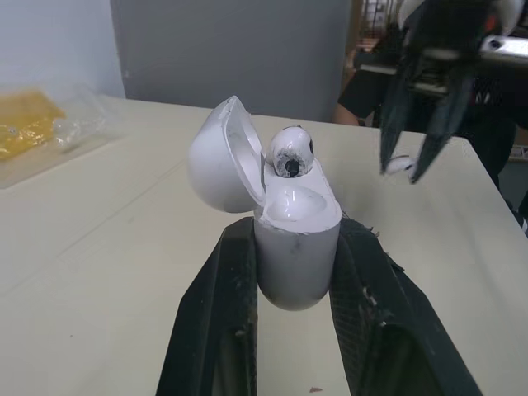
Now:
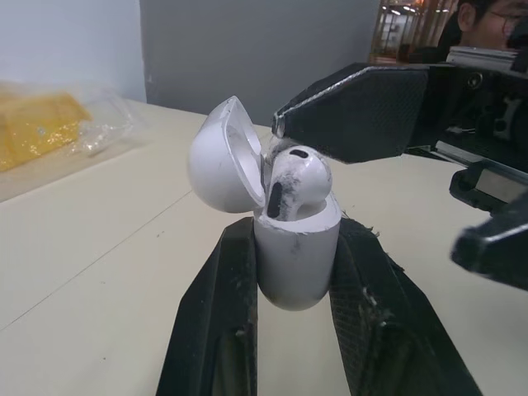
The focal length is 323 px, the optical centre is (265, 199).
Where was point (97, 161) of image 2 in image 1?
[71, 157]
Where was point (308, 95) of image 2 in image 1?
moved
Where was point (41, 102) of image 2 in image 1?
[7, 100]
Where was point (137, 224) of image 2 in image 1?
[110, 217]
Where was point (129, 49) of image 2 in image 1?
[102, 43]
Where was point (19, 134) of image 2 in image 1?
out of view
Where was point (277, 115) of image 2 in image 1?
moved
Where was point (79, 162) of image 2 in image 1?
[52, 159]
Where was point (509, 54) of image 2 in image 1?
moved
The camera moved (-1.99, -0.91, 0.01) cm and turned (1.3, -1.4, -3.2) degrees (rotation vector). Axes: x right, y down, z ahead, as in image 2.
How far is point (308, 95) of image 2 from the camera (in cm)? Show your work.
Same point in image 1: it moved, so can't triangulate
Estimated depth ≈ 8.0 cm
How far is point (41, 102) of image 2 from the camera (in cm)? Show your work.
Same point in image 1: (7, 100)
Lens distortion: too large to triangulate
Estimated depth ≈ 42.9 cm
